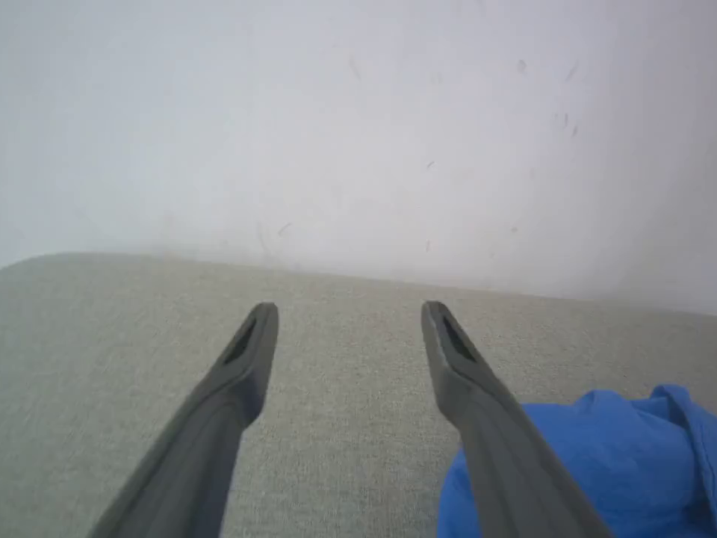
The nearer to the camera, of the point at (77, 38) and the point at (655, 513), is the point at (655, 513).
The point at (141, 131) lies at roughly 48.5 cm from the camera.
In camera coordinates, the point at (711, 501) has a depth of 19.8 cm.
Looking through the camera, the point at (24, 368) is about 29.3 cm away.
